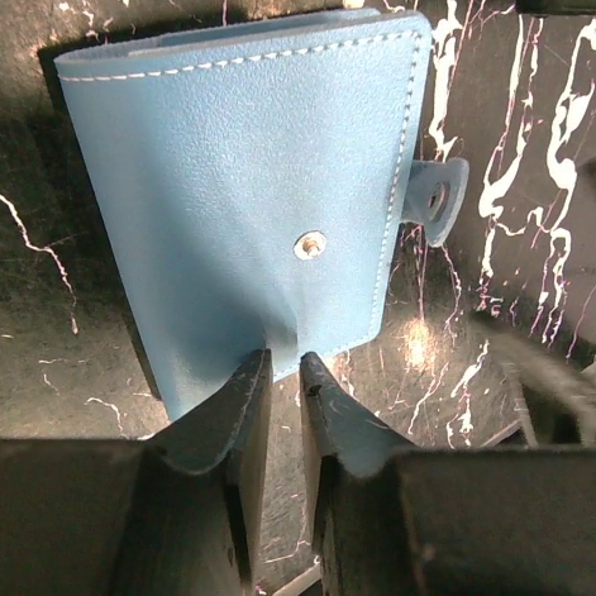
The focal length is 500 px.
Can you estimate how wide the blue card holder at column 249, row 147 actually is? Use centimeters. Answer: 7 centimeters
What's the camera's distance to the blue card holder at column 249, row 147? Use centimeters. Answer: 10 centimeters
